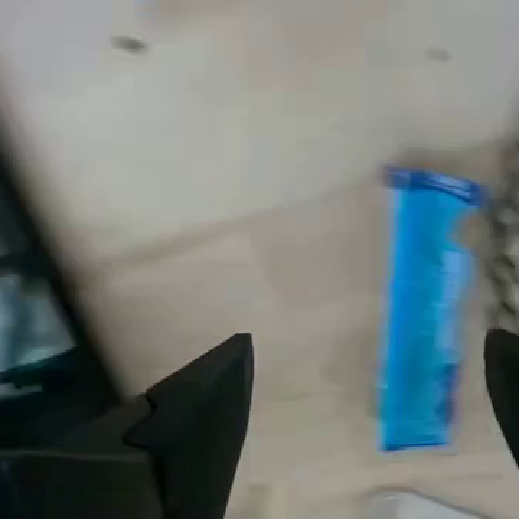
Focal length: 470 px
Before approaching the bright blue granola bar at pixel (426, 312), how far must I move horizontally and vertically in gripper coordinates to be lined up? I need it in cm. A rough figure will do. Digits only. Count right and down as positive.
[4, 4]
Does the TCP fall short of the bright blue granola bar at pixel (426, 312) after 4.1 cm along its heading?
Yes
